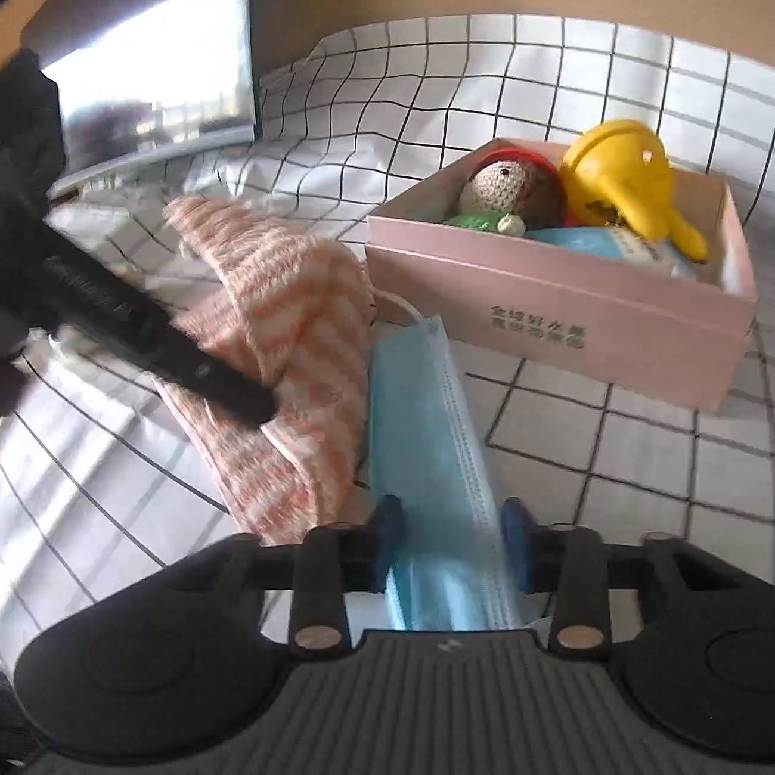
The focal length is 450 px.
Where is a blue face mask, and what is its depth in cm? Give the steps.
Position in the image: (408, 440)
Opposite edges: (374, 495), (484, 468)
Size in pixels = √((484 − 374)² + (495 − 468)²) = 113 px
True size ≈ 4.1 cm
Distance = focal length × true size ÷ size in pixels = 450 × 4.1 ÷ 113 = 16.3 cm
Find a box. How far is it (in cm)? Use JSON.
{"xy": [663, 337], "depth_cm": 18.0}
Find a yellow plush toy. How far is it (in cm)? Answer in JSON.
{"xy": [616, 168], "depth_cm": 24.0}
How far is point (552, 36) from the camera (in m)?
0.269
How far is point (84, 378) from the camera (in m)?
0.246
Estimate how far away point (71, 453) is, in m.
0.197
